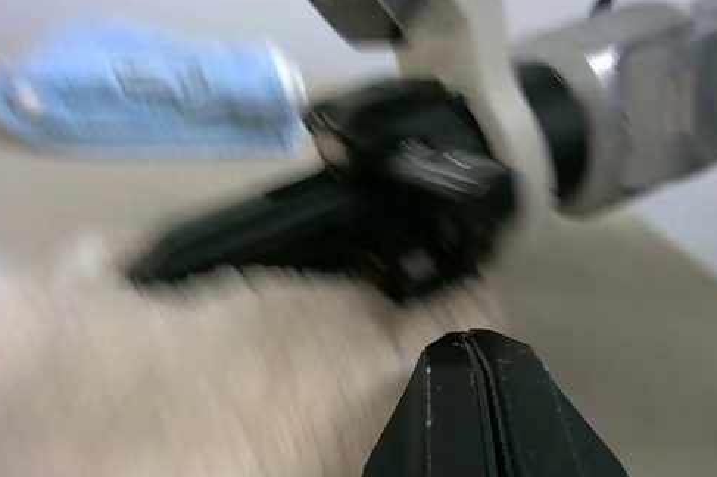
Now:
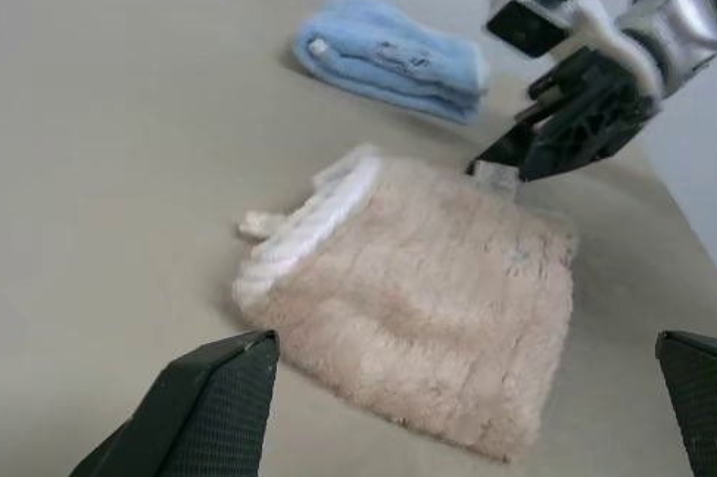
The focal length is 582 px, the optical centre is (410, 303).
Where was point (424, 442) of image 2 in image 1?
out of view
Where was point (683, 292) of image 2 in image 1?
[672, 305]
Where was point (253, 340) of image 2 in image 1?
on the gripper
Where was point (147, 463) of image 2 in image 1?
on the gripper
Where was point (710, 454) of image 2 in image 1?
on the gripper
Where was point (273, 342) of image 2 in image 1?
on the gripper
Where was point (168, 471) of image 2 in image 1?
on the gripper
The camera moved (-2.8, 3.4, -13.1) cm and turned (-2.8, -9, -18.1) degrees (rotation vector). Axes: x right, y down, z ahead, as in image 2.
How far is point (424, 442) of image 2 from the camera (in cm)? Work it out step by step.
Match in image 1: out of view, so can't triangulate
Depth ≈ 17.9 cm
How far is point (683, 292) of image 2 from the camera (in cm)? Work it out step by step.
Match in image 1: (672, 305)
Lens distortion: small
Without the rotation = (672, 305) rotated by (2.8, 9, 18.1) degrees = (778, 379)
Disparity in x = 778 - 683 = 95 px
Pixels from centre = 778 - 410 = 368 px
Depth = (focal length · move right - pixels from centre · move ahead) / disparity = (582 · (-2.8) - 368 · (-13.1)) / 95 = (-1629.6 - (-4820.8)) / 95 = 3191.2 / 95 = 33.6 cm
